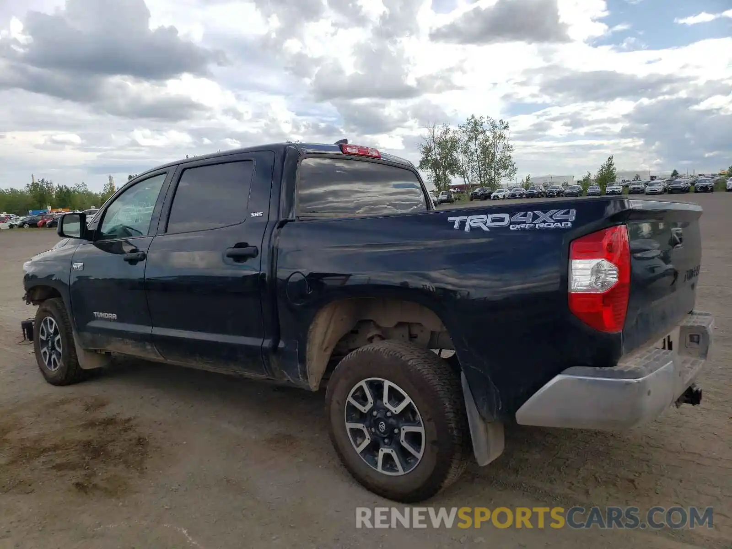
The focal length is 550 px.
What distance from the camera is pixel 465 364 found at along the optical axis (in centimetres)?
271

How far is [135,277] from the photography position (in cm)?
426

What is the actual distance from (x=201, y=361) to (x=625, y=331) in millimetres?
2792

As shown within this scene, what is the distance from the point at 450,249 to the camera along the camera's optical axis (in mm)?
2701

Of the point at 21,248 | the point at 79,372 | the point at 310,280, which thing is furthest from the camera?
the point at 21,248

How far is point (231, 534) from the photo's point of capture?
9.07ft

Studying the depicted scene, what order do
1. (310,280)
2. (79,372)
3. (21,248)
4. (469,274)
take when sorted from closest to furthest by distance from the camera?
(469,274)
(310,280)
(79,372)
(21,248)

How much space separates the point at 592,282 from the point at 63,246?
15.7 feet

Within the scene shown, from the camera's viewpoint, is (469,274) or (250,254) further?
(250,254)

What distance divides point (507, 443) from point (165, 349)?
256 cm

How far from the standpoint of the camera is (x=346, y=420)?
312cm

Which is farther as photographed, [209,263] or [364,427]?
[209,263]

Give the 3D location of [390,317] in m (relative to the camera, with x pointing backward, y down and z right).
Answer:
(-3.27, 0.26, 0.15)

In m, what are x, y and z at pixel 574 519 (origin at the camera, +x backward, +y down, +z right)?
(-2.79, 1.24, 1.06)

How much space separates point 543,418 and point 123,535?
216 cm

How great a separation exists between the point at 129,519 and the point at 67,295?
271 cm

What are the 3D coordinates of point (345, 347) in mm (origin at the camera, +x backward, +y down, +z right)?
(-3676, 487, -139)

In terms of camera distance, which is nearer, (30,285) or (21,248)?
(30,285)

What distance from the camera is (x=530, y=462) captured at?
11.1 feet

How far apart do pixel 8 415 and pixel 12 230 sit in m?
56.9

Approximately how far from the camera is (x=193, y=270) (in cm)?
381

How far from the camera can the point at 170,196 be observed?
4230 mm

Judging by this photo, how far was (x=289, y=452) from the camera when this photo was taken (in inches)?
144
